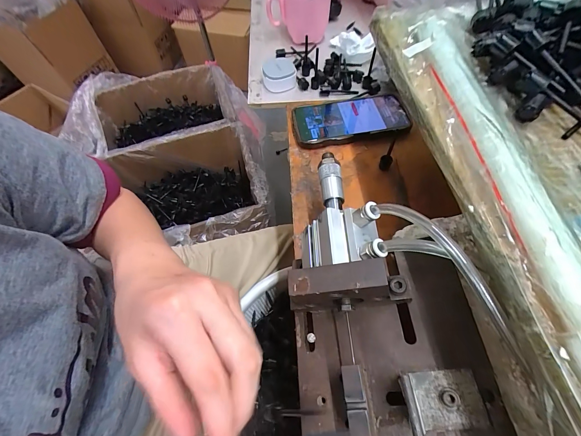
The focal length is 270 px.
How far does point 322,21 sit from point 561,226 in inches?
21.47

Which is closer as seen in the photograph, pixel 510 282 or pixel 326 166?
pixel 510 282

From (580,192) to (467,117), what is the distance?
0.085 metres

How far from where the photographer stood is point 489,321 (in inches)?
8.58

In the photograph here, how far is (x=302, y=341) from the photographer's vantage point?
246mm

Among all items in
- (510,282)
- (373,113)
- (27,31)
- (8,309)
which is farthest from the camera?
(27,31)

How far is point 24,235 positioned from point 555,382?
325mm

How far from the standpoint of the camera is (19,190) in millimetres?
195

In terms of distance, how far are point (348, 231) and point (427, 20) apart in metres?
0.223

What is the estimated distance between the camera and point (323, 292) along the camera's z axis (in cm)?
19.0

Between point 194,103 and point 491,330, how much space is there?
1.089m

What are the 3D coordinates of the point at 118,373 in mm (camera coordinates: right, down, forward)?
(-182, 164, 285)

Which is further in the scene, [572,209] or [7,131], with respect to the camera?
[7,131]

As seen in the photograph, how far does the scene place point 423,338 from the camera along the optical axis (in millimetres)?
216

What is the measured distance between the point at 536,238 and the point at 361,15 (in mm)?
578

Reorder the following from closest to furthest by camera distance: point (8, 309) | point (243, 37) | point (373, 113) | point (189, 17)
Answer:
point (8, 309) < point (373, 113) < point (189, 17) < point (243, 37)

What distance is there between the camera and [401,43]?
262 mm

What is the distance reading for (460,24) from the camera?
0.847 ft

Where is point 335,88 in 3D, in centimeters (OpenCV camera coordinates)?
(7.3, -21.2, 43.9)

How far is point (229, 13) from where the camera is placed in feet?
4.046

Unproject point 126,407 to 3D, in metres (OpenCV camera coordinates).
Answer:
(-0.172, 0.197, 0.281)

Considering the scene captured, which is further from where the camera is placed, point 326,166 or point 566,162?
point 326,166

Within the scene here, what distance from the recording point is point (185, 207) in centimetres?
78.0
